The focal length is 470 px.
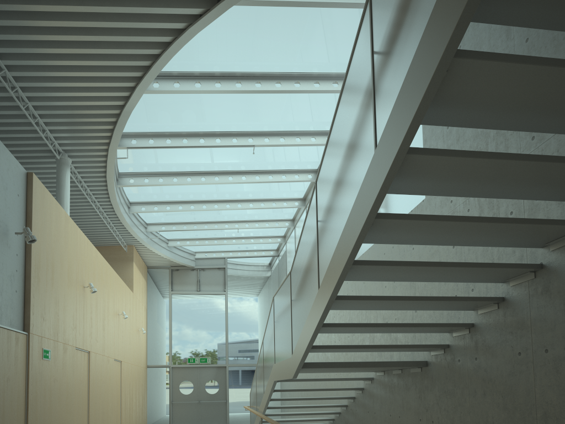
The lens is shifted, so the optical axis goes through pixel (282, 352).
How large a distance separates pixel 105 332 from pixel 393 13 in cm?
883

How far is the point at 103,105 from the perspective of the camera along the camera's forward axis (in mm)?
6698

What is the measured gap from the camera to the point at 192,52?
20.9 ft

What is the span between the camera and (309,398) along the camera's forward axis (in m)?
8.03

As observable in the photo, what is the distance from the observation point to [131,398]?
13.1 m

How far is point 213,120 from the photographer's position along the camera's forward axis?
320 inches

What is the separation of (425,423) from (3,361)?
4.81 m

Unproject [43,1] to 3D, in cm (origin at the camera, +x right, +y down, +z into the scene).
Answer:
(-242, -356, 475)

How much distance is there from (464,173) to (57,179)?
23.8 ft

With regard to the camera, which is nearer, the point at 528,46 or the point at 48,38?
the point at 528,46

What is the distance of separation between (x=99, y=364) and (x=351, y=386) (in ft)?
16.6

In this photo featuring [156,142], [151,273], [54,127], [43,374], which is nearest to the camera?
[43,374]

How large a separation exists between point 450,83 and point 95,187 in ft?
29.0

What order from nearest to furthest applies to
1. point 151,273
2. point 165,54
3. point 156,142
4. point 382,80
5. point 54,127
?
point 382,80 < point 165,54 < point 54,127 < point 156,142 < point 151,273

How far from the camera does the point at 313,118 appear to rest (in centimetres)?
838

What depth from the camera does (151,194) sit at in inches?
441

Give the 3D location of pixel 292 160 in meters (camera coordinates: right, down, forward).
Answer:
(0.22, -4.10, 10.04)

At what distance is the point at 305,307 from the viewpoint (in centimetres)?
460

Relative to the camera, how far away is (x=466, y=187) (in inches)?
110

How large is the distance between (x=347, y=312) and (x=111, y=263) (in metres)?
8.16

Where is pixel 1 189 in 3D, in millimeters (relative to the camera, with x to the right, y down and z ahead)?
(-3141, -1817, 5237)

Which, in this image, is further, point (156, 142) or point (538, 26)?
point (156, 142)
